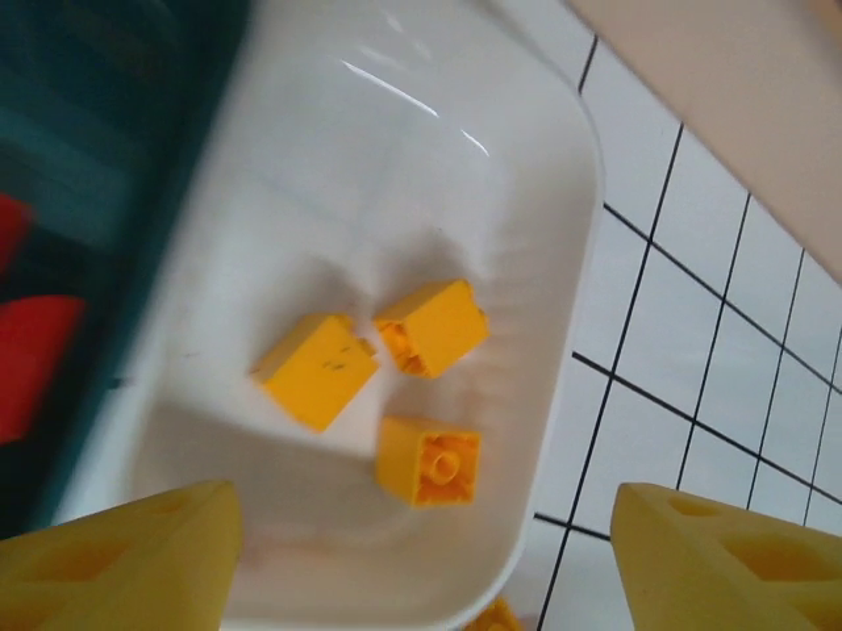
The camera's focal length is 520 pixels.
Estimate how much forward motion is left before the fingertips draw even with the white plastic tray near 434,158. 0.208 metres or so.
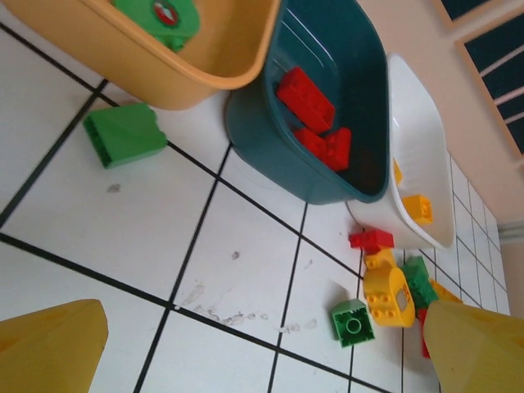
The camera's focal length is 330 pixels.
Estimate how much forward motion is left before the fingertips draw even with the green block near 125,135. 0.120 metres or so.
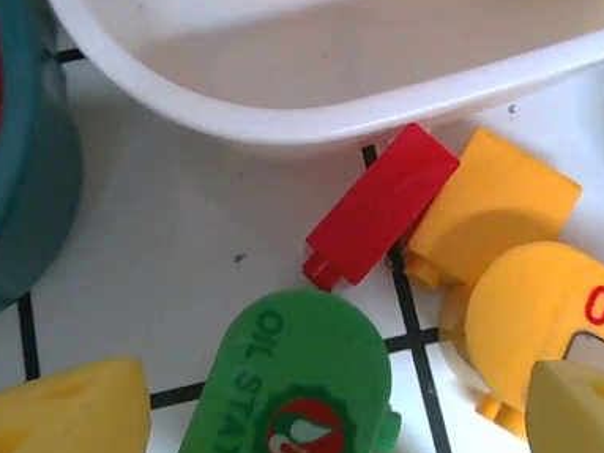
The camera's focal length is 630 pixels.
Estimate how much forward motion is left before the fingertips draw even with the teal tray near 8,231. 0.025 metres or so.
